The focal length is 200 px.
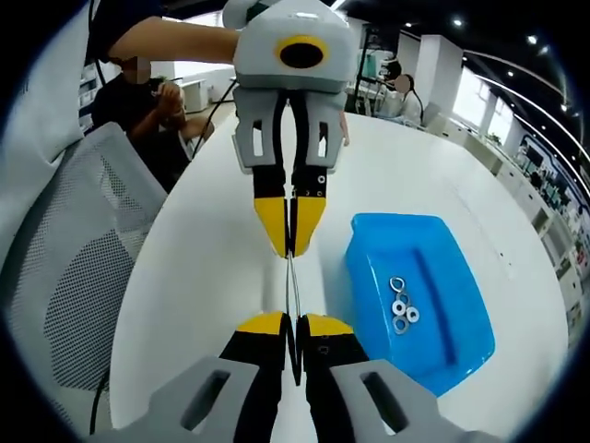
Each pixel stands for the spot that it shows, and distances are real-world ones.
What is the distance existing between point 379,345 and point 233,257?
15.6cm

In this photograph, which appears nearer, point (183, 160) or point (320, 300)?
point (320, 300)

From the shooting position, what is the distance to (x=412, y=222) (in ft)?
0.596

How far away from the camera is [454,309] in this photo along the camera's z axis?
0.140 metres

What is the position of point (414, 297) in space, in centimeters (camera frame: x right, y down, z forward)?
(12.3, 7.5, 16.7)

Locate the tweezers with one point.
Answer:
(297, 292)

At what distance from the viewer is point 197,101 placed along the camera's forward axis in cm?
295.2

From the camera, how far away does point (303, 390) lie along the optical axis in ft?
0.361

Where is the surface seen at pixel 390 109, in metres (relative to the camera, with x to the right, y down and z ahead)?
(1.079, -1.343, 1.764)

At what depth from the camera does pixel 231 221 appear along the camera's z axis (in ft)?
0.740

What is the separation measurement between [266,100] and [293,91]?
21mm

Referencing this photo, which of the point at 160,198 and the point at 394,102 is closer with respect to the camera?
the point at 160,198

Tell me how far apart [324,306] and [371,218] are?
91 mm

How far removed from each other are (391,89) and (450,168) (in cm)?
184.3

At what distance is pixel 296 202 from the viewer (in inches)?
5.23

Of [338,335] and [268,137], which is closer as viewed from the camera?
[338,335]

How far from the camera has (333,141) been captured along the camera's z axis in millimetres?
127

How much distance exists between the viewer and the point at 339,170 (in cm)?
32.7
